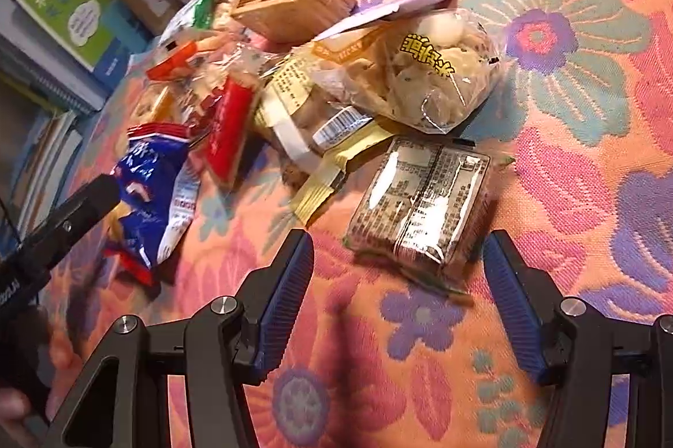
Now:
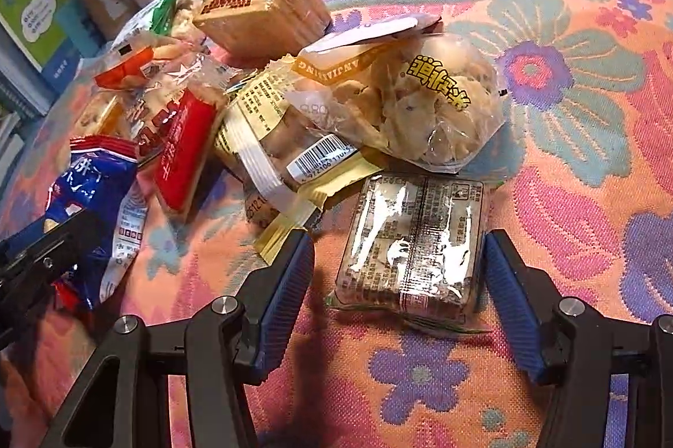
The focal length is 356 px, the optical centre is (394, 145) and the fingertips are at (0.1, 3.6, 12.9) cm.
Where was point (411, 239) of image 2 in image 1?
[415, 198]
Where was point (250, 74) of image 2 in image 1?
[284, 57]
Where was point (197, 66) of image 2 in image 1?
[238, 53]
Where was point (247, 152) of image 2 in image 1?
[280, 126]
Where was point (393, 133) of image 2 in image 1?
[395, 102]
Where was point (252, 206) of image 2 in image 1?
[286, 172]
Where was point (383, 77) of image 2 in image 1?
[382, 55]
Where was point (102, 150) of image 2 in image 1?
[157, 135]
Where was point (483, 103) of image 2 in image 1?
[475, 71]
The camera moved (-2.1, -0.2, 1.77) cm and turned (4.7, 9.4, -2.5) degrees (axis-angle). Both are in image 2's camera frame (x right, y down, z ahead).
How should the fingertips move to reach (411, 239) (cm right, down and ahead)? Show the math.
Same point in image 1: (415, 198)
Lens distortion: small
With the camera's turn undone = (415, 198) rotated by (-4.7, -9.4, 2.5) degrees = (353, 228)
Shift in x = 353 − 411 = -58 px
Pixels from centre = 353 − 394 = -41 px
Depth = (focal length × move right − pixels from centre × move ahead) ÷ shift = (356 × (-2.1) − (-41) × 1.77) ÷ (-58) = (-747.6 − (-72.57)) ÷ (-58) = -675.03 ÷ (-58) = 11.6 cm
Right of the camera = (x − centre x) × depth ÷ focal length = (411 − 394) × 11.6 ÷ 356 = 0.6 cm
Down from the camera = (y − centre y) × depth ÷ focal length = (239 − 145) × 11.6 ÷ 356 = 3.1 cm
Offset = (right, down, depth) − fingertips = (0.6, 3.1, 11.6) − (0.1, 3.6, 12.9) = (0.5, -0.5, -1.3) cm
Is that point where the fingertips would close? yes
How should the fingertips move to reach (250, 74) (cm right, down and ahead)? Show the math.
Same point in image 1: (284, 57)
Lens distortion: too large to triangulate
Estimated depth ≈ 18.6 cm
Right of the camera ≈ -8.1 cm
Down from the camera ≈ -4.0 cm
Offset = (right, down, depth) − fingertips = (-8.1, -4.0, 18.6) − (0.1, 3.6, 12.9) = (-8.2, -7.6, 5.7) cm
Is that point where the fingertips would close? no
